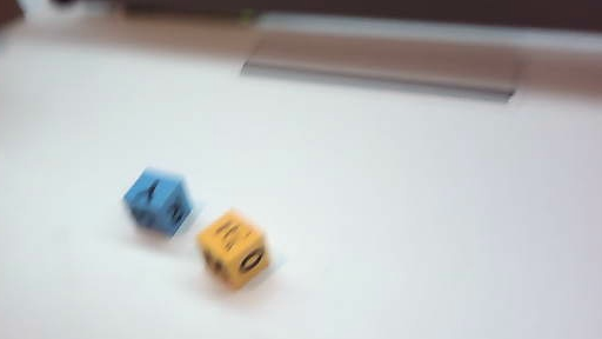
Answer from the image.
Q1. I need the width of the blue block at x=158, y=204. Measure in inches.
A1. Looks like 2.7 inches.

